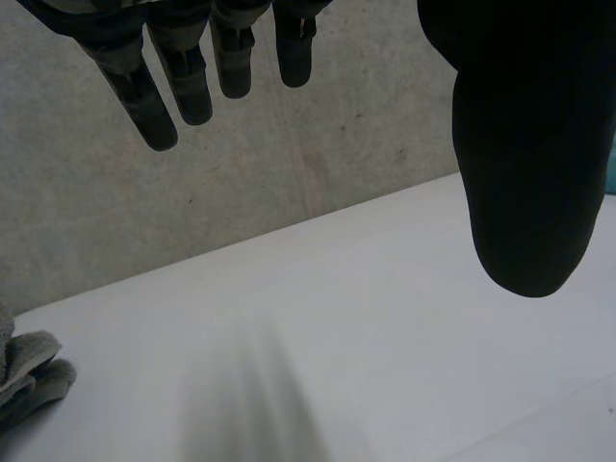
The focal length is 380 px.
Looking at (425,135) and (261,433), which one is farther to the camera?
(425,135)

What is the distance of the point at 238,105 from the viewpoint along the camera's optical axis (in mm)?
649

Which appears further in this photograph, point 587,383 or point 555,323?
point 555,323

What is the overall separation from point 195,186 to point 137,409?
0.416 meters

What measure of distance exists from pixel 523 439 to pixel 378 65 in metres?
0.650

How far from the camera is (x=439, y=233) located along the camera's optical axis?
0.535 m

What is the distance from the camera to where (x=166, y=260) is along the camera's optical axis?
0.681 meters

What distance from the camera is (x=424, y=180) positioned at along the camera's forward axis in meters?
0.797

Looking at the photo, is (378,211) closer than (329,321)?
No

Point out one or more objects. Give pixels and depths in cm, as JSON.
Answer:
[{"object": "grey cloth", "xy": [24, 371], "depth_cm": 29.9}]

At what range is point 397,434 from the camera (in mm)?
245

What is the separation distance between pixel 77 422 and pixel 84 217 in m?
0.392

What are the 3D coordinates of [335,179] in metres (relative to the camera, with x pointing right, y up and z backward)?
(0.052, 0.107, -0.739)

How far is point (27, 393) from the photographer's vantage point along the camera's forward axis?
33.5cm

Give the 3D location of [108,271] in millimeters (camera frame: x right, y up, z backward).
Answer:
(-351, -66, -657)

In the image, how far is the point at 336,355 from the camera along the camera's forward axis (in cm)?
33.3

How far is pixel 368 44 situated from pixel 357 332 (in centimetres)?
55.3

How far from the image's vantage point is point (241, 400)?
1.008ft
